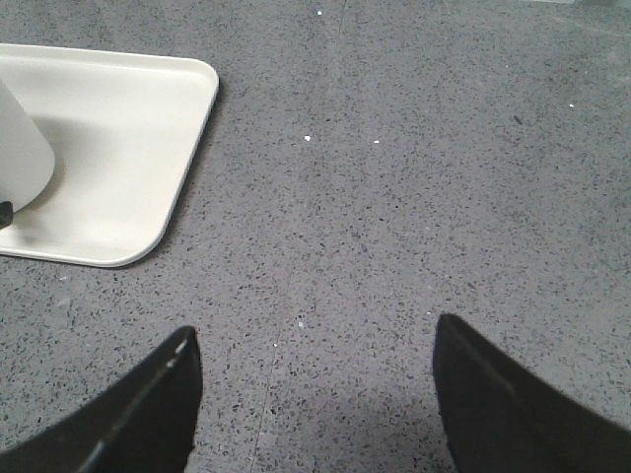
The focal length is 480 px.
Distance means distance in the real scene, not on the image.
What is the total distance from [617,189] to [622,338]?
0.403 feet

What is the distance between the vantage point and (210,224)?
353 mm

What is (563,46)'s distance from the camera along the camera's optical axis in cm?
46.6

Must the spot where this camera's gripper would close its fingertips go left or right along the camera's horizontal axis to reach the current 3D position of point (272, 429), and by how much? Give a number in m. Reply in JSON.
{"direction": "left", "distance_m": 0.025}

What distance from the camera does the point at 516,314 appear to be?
30.9cm

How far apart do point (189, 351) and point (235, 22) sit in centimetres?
46.3

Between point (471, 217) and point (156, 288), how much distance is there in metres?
0.226

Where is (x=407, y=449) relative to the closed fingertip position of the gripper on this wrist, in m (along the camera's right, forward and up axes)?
(0.049, 0.149, -0.090)

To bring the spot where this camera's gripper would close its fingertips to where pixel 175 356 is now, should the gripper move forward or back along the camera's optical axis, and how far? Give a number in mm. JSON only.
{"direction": "back", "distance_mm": 21}

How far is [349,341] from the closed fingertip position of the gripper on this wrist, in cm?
19.0

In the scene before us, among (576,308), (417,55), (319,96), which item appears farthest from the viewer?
(417,55)

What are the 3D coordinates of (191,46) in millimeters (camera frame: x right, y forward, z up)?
(-117, 474, 173)

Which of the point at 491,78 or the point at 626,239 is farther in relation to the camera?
the point at 491,78

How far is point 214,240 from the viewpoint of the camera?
34.4cm

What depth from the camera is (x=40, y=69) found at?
45.6 cm

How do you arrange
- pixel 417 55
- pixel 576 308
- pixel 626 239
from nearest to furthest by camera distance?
pixel 576 308, pixel 626 239, pixel 417 55

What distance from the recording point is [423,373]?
11.38 inches

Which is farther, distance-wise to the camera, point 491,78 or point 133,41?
point 133,41

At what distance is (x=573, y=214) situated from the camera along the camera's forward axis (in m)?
0.354

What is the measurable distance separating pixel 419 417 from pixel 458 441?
7.43 inches

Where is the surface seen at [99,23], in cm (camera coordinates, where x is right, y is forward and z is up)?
(-21.7, 49.9, 20.6)

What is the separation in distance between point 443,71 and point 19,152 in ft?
1.153

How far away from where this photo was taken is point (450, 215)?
0.355 meters

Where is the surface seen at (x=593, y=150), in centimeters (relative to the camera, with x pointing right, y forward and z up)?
(22.3, 38.9, 5.9)

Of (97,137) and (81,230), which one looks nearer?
(81,230)

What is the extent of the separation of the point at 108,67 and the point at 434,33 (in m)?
0.313

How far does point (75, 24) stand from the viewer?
49.8cm
